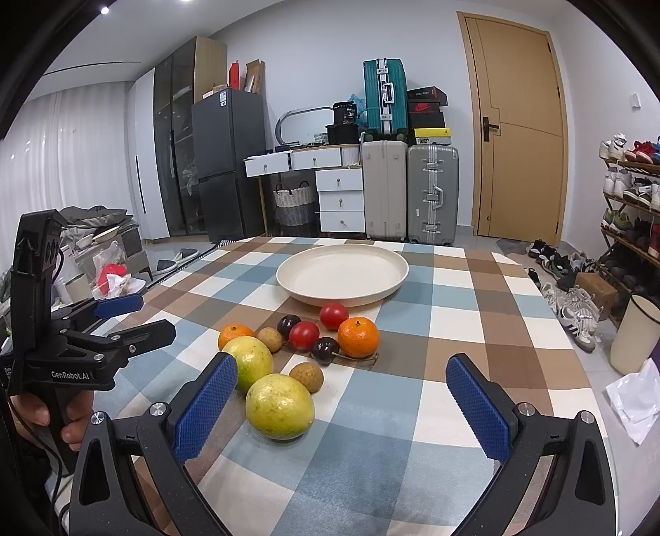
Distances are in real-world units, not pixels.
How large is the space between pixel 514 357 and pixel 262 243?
0.570 m

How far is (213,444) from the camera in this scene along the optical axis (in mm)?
152

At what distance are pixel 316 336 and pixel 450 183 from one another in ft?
5.087

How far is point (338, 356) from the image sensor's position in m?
0.245

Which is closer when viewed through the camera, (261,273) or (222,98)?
(261,273)

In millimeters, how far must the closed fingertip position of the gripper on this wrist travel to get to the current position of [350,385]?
96

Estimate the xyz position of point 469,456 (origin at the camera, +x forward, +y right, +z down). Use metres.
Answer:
(0.134, 0.091, 0.122)

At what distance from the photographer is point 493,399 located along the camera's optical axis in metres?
0.069

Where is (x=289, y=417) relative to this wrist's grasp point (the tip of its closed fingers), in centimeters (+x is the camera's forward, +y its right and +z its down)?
(1.3, -3.4, 4.6)

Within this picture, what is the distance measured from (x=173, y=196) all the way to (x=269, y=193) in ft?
4.144

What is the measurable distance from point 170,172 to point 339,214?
2010 mm

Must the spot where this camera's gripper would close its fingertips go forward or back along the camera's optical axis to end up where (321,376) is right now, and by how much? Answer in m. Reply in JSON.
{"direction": "forward", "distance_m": 0.071}

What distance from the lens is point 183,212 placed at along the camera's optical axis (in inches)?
91.66

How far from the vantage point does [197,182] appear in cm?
209.5

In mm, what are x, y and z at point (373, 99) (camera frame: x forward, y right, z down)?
(1358, 207, -1249)

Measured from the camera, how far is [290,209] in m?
1.881

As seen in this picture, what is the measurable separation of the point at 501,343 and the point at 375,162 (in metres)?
1.572

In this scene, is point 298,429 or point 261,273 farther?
point 261,273

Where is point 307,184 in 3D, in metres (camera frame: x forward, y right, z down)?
(2.195, -0.321, -0.936)

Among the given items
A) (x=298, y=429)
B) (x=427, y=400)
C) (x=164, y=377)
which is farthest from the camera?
(x=164, y=377)

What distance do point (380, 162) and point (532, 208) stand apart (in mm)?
1427

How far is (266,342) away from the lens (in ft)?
0.792

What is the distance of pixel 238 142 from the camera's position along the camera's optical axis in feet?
5.764

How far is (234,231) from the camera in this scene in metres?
2.130

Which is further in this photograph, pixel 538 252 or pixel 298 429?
pixel 538 252

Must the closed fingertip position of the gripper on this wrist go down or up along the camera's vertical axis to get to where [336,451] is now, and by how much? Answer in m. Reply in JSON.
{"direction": "down", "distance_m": 0.082}

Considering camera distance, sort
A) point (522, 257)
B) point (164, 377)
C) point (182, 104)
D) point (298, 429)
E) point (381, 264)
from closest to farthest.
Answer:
point (298, 429), point (164, 377), point (381, 264), point (522, 257), point (182, 104)
